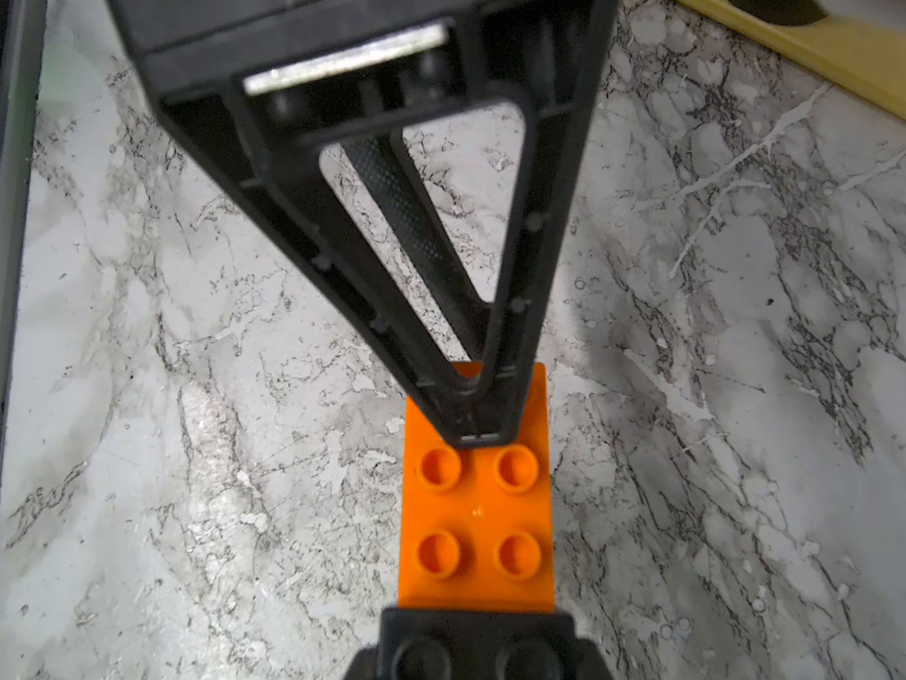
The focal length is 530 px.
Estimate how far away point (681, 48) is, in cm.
31.2
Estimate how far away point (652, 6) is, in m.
0.323
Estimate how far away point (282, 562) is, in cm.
22.5
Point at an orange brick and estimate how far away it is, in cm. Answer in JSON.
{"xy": [475, 515], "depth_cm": 10.9}
